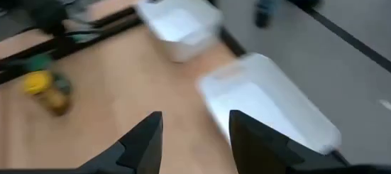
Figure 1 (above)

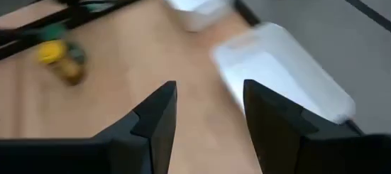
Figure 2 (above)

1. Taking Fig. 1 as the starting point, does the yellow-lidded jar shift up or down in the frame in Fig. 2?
Up.
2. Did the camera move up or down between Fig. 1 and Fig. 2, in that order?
Down.
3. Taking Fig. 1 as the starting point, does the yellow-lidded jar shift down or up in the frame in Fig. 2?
Up.
